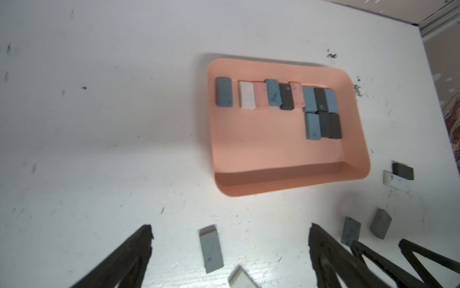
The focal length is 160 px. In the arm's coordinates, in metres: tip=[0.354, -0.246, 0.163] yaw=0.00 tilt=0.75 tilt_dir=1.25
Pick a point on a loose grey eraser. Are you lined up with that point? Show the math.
Loose grey eraser: pixel (211, 249)
Spot straight below the gripper: (200, 202)
Error right in the picture ~ 0.015 m
Error up in the picture ~ -0.056 m
Picture right, in the arm's axes = (cos(yaw), sin(yaw)) = (cos(0.00), sin(0.00)) = (1.000, 0.000)
Picture up, in the arm's axes = (-sin(yaw), cos(yaw)) = (0.000, 1.000)
Move = error right * picture right + error up * picture up = 0.015 * (1.000, 0.000) + (-0.056) * (0.000, 1.000) = (0.015, -0.056) m
Target = tip + move = (0.354, -0.246) + (0.015, -0.056) = (0.369, -0.302) m
Distance to move = sqrt(0.015**2 + (-0.056)**2) = 0.058 m
Lined up (within 0.02 m)? 0.058 >= 0.02, so no
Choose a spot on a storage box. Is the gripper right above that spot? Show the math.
Storage box: pixel (274, 159)
Spot straight below the gripper: (200, 202)
Error right in the picture ~ 0.120 m
Error up in the picture ~ 0.060 m
Picture right, in the arm's axes = (cos(yaw), sin(yaw)) = (cos(0.00), sin(0.00)) = (1.000, 0.000)
Picture up, in the arm's axes = (-sin(yaw), cos(yaw)) = (0.000, 1.000)
Move = error right * picture right + error up * picture up = 0.120 * (1.000, 0.000) + 0.060 * (0.000, 1.000) = (0.120, 0.060) m
Target = tip + move = (0.354, -0.246) + (0.120, 0.060) = (0.474, -0.186) m
Distance to move = sqrt(0.120**2 + 0.060**2) = 0.134 m
Lined up (within 0.02 m)? 0.134 >= 0.02, so no
